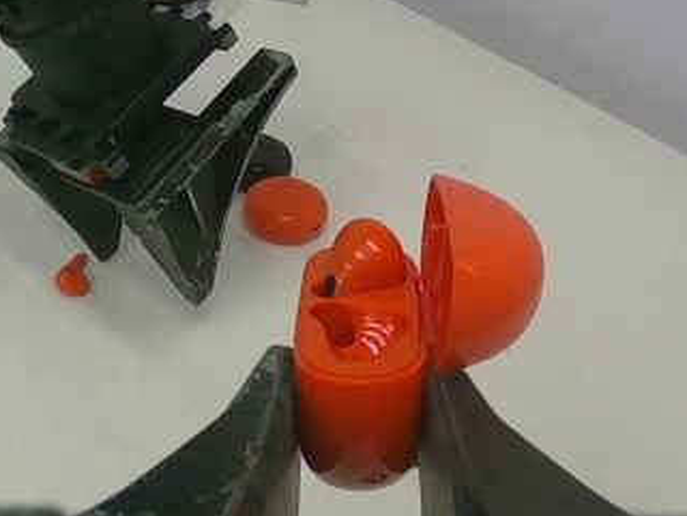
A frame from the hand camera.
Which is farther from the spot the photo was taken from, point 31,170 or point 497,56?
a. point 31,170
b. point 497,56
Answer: b
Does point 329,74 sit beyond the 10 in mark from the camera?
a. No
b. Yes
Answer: b
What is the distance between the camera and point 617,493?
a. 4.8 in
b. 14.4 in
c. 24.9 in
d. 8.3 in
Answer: b
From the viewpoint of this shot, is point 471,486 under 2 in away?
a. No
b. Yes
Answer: a
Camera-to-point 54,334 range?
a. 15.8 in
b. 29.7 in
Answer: a
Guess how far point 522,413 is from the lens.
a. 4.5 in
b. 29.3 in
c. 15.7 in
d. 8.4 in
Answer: c
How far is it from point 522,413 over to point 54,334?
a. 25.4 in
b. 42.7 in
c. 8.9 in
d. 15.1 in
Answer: c
